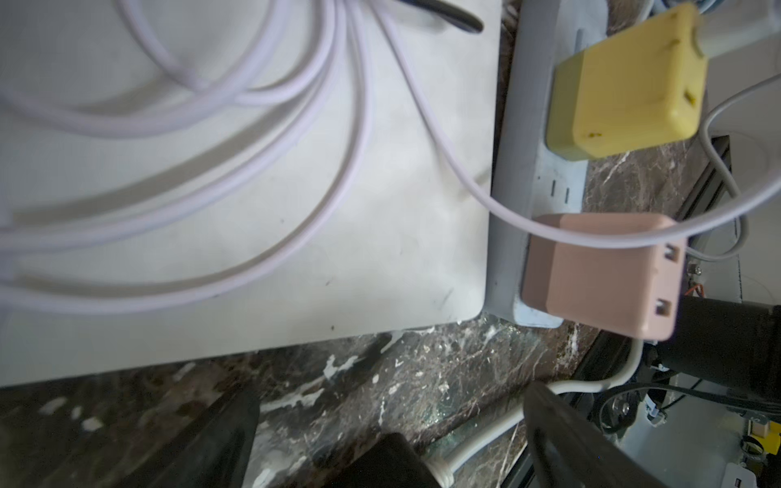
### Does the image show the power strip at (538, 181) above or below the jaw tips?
Above

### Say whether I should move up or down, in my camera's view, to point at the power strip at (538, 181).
Up

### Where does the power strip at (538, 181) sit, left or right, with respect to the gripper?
Right

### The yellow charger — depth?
Roughly 4.1 inches

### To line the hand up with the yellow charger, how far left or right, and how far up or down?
Right 3.6 inches, up 3.6 inches

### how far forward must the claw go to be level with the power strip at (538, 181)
Roughly 2.6 inches

